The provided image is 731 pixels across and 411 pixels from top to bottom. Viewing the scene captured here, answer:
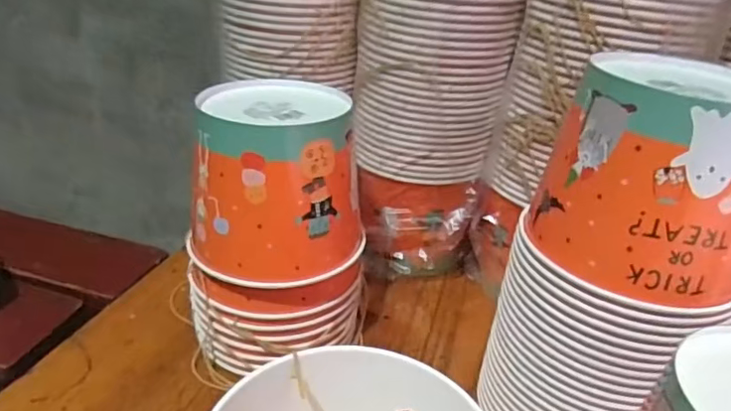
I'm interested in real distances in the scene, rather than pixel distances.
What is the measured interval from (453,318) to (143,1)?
798mm

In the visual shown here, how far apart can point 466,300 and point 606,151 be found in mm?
319

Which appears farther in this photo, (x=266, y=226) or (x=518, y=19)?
(x=518, y=19)

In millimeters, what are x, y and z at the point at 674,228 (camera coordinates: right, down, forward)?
(191, 14, 344)

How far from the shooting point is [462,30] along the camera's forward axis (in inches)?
20.91

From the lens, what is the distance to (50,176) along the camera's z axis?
4.269 ft

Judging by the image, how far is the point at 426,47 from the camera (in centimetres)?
53.4

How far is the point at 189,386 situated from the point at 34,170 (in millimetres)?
1064

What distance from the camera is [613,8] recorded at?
0.471 m

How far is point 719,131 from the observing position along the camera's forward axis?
1.052 ft

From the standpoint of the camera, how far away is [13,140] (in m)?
1.286

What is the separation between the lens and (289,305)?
1.597 feet

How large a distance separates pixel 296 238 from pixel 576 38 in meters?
0.300

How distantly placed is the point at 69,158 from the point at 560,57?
111.0 centimetres

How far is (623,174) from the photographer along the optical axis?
350 millimetres

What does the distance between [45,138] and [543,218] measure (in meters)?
1.189

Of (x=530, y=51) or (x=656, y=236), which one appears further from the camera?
(x=530, y=51)

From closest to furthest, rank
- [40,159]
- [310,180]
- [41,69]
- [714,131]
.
[714,131], [310,180], [41,69], [40,159]

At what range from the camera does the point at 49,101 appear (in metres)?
1.142

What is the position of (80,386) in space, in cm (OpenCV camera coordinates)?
(-24.8, 15.8, 48.6)

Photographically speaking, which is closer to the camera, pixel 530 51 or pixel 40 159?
pixel 530 51

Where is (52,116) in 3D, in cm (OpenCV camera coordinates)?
(-66.3, -18.8, 118.0)

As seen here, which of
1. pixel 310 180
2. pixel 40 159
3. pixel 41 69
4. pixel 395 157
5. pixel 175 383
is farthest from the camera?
pixel 40 159
